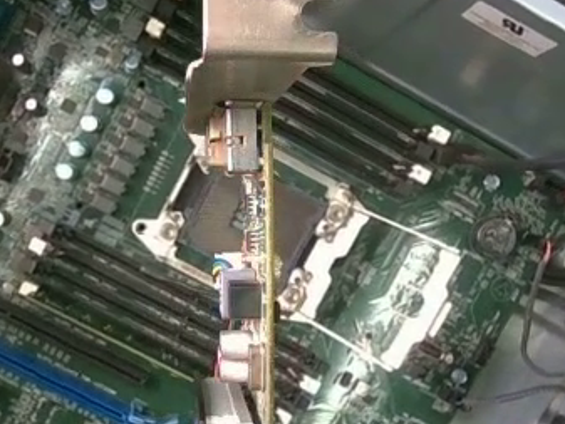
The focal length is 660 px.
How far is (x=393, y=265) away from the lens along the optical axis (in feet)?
1.131

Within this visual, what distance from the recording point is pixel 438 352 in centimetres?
33.4

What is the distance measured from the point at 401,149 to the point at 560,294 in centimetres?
12.6

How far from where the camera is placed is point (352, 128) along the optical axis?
0.338m

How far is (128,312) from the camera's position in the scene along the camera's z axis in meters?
0.318

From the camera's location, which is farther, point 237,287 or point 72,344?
point 72,344

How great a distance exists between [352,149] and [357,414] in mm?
136

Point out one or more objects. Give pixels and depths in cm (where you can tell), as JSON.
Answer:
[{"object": "motherboard", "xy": [62, 195], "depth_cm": 31.6}, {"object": "gpu", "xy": [248, 263]}]

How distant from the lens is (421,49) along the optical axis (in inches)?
11.37

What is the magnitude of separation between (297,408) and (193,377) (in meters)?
0.054

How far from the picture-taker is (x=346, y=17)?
29.5 centimetres

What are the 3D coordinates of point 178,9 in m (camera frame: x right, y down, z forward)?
(-0.050, -0.095, 0.316)

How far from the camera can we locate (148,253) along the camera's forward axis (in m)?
0.323

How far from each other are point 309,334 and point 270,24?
234 mm

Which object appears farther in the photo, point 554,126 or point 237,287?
point 554,126

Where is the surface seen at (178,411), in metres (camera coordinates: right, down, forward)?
(-0.053, 0.102, 0.327)

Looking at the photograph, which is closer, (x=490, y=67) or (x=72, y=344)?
(x=490, y=67)

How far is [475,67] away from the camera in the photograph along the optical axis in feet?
0.924
